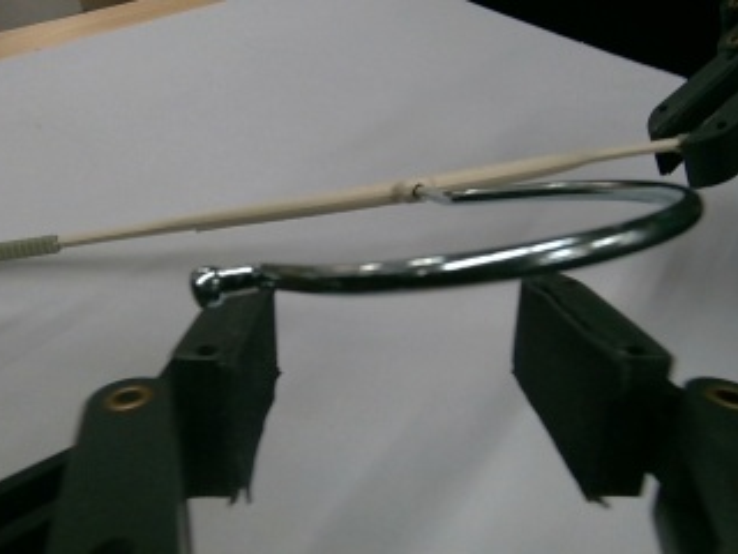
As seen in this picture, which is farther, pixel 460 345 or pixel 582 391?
pixel 460 345

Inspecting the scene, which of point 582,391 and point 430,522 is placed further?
point 430,522

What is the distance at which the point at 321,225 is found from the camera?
0.27m

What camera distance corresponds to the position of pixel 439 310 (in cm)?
23.7

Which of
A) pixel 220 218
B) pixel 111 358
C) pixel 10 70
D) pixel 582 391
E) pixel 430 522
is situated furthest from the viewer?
pixel 10 70

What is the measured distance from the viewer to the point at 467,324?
0.764 ft

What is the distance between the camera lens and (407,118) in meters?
0.35

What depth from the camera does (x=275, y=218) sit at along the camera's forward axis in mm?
257

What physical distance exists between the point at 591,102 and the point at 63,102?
387mm

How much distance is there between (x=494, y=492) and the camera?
0.18 meters

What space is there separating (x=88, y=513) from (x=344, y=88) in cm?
36.4

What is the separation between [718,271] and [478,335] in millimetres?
153

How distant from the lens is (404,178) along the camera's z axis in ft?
1.00

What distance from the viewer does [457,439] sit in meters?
0.19

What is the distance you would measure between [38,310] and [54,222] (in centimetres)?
5.7

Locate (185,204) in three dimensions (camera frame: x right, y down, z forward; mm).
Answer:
(-99, -39, 264)

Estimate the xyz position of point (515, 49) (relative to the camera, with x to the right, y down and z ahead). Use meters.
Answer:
(0.133, -0.207, 0.460)

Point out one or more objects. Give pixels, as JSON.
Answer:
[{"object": "metal hook", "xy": [506, 259]}]
